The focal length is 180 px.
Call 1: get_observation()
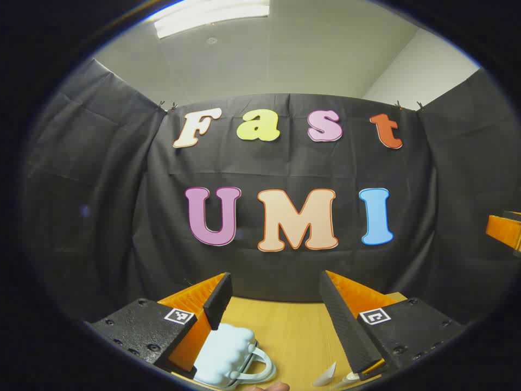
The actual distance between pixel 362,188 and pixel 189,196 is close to 83.7 cm.
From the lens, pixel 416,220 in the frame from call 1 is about 61.3 cm away.
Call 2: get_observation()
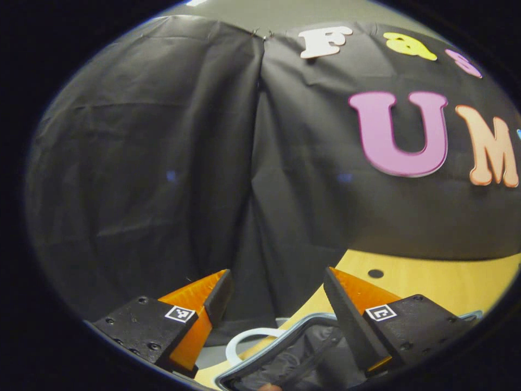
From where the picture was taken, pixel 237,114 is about 60.4 cm away.
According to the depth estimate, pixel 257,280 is 70.1 cm from the camera.
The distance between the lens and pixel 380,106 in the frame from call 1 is 76.8 cm.
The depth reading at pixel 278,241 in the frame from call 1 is 71.4 cm.
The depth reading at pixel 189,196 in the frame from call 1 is 82.5 cm.
